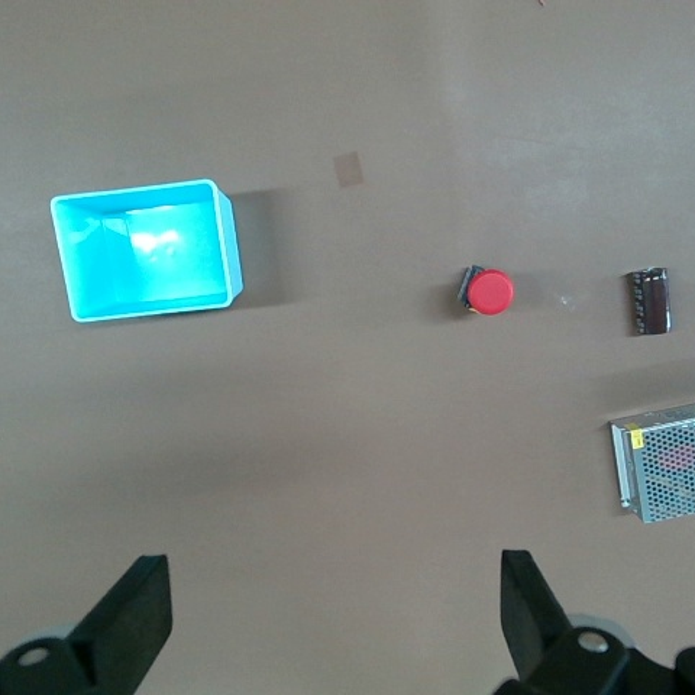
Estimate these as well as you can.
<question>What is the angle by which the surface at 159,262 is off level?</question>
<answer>about 0°</answer>
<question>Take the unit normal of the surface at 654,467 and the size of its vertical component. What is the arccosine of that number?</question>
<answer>about 4°</answer>
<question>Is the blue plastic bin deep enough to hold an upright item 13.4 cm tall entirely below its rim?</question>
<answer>nope</answer>
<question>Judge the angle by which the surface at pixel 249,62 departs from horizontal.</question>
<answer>about 0°</answer>
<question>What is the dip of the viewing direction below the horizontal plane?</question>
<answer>about 80°</answer>
